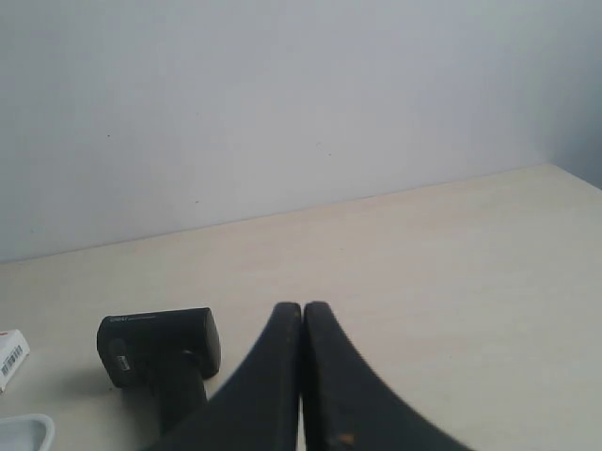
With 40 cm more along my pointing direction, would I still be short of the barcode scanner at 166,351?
no
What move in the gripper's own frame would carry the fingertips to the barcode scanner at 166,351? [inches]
left: 4.4, down: 6.9, forward: 8.8
